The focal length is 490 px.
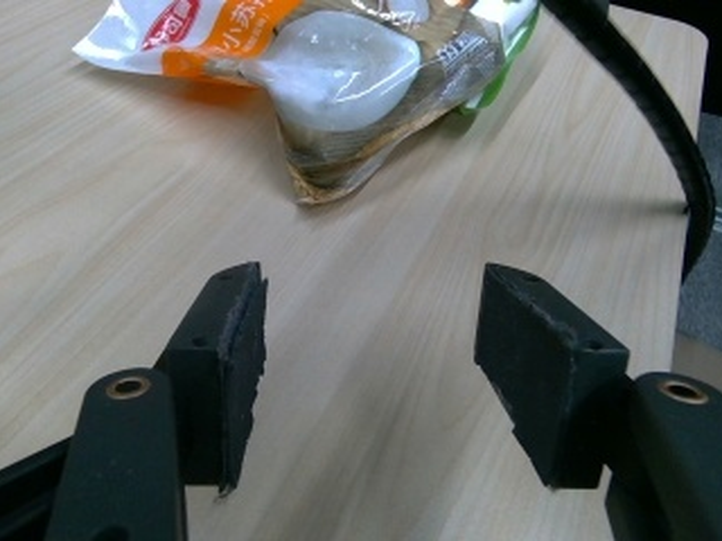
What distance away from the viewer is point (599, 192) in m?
0.255

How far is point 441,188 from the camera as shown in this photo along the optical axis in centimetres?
24.6

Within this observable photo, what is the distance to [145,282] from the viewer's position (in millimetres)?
194

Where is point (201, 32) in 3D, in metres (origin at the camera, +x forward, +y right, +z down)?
(0.276, -0.092, -0.137)

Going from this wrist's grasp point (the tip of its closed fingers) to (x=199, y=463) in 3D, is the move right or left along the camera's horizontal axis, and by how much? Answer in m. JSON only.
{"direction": "left", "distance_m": 0.027}

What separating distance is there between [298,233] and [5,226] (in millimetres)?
129

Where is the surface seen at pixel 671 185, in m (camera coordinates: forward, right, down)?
(0.263, 0.160, -0.044)

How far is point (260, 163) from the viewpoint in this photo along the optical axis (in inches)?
9.65

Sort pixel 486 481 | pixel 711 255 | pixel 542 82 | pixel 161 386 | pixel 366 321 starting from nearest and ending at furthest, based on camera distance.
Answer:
1. pixel 161 386
2. pixel 486 481
3. pixel 366 321
4. pixel 542 82
5. pixel 711 255

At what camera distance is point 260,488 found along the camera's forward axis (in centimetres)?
15.1

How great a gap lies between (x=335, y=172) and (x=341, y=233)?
0.030 m

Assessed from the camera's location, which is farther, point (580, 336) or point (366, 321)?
point (366, 321)

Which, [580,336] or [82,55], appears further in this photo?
[82,55]

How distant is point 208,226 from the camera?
21.6cm

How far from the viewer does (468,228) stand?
23.0cm

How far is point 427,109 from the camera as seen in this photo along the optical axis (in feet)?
0.807

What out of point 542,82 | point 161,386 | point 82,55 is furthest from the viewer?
point 542,82

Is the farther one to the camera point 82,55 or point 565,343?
point 82,55

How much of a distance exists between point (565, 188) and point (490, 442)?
145 mm

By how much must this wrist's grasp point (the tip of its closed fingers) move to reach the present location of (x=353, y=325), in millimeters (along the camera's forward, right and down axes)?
(78, -6, 14)

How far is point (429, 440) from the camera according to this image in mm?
166

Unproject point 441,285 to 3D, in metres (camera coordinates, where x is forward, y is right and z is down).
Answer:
(0.208, 0.033, 0.006)

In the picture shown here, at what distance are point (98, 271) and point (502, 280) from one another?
0.167 m

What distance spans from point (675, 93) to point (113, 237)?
1.131 feet

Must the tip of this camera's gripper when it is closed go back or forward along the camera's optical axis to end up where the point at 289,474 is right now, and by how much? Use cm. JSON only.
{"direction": "forward", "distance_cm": 4.1}

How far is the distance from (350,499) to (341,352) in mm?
52

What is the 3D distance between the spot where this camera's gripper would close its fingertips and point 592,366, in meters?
0.051
